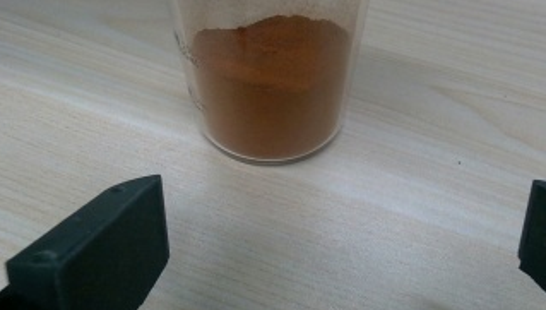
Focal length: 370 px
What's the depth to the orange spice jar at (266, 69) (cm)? It's 13.2 cm away.
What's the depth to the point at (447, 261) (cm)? It's 14.5 cm away.
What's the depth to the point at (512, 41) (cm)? It's 23.8 cm away.
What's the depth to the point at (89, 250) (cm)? It's 6.5 cm away.
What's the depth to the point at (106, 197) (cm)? It's 7.9 cm away.
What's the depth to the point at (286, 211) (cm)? It's 15.9 cm away.
